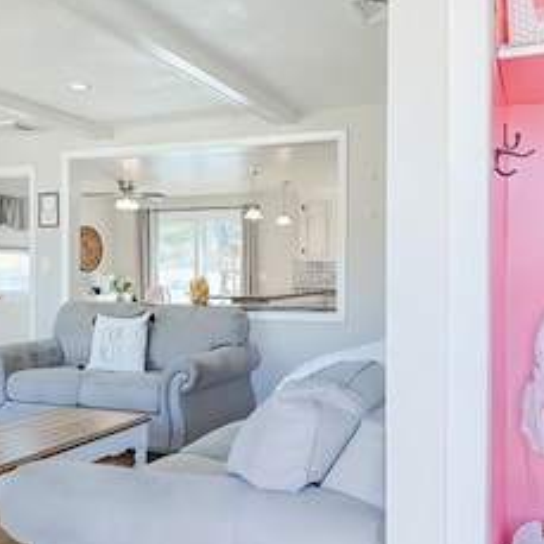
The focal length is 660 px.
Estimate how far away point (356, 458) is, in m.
1.54
